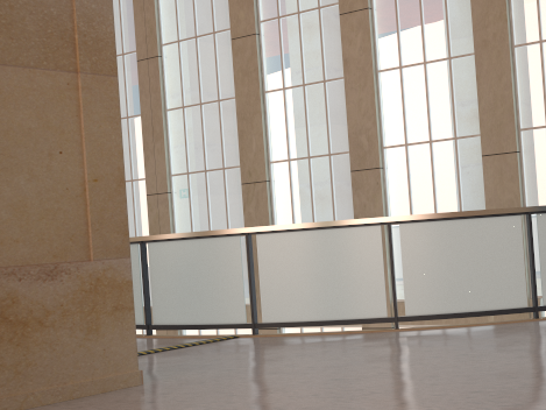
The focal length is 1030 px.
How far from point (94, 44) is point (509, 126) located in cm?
1091

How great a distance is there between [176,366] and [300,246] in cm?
370

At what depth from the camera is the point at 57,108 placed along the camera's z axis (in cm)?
1132

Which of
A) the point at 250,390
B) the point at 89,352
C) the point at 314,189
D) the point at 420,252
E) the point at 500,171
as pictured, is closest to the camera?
the point at 250,390

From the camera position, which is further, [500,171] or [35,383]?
[500,171]

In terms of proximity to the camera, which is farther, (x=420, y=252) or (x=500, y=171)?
(x=500, y=171)

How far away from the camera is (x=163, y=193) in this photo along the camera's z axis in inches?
1052

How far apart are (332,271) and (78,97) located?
598 centimetres

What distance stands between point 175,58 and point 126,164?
10.7 feet

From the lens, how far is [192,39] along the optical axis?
2613cm

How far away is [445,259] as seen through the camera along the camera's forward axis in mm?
15739

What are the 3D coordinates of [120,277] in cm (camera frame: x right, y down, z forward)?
(-171, 82, 1175)

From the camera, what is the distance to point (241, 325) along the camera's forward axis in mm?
16878

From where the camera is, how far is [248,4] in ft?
81.2

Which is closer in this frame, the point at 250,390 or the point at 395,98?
the point at 250,390

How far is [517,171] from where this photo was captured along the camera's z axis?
2024 cm

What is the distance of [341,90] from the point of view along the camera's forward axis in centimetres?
2320

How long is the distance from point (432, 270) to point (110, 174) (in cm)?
602

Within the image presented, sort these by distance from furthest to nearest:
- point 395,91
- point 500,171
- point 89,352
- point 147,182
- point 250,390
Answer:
point 147,182
point 395,91
point 500,171
point 89,352
point 250,390

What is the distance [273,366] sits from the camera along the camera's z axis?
1257 cm

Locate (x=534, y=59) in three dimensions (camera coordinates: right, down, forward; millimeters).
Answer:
(5180, -2870, 20115)

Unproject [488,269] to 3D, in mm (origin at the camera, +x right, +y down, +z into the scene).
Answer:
(3325, 999, 15699)

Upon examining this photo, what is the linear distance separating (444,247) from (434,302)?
2.82ft
